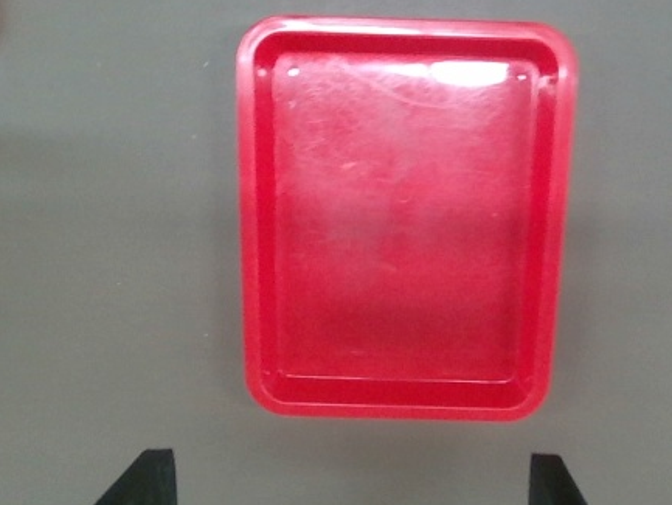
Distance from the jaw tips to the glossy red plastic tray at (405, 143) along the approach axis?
About 35.4 cm along the axis.
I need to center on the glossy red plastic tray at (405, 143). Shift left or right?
My answer: right.
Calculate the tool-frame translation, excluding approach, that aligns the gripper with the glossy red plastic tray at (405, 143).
The gripper should go 2.1 cm right and 10.7 cm up.
